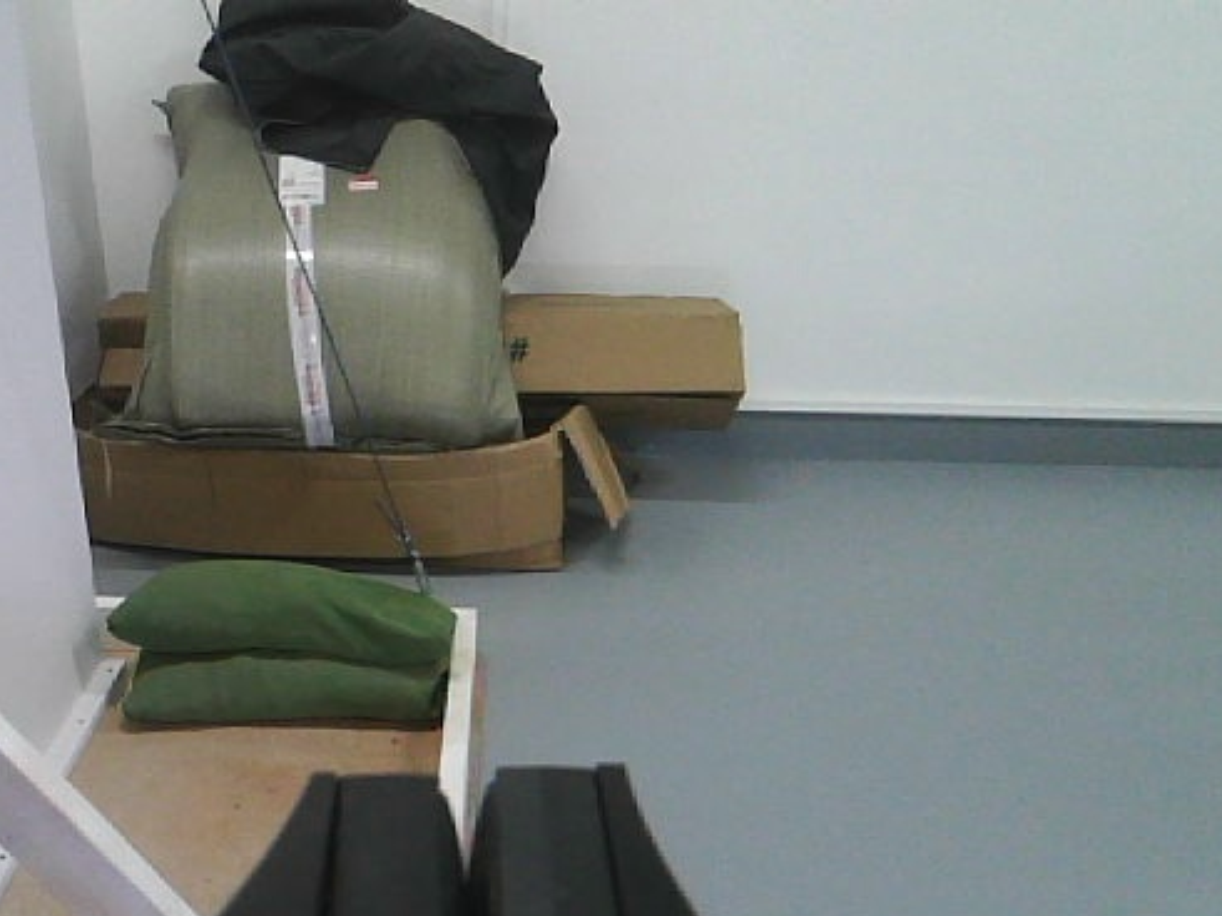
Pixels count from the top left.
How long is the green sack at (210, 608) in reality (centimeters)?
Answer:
Roughly 45.1 centimeters
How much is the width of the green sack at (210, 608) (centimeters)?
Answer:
Roughly 12.3 centimeters
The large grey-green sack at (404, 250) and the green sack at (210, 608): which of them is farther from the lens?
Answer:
The large grey-green sack
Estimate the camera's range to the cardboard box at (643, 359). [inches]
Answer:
Roughly 89.3 inches
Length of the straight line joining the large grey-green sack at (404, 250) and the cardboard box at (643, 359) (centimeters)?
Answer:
Roughly 52.6 centimeters
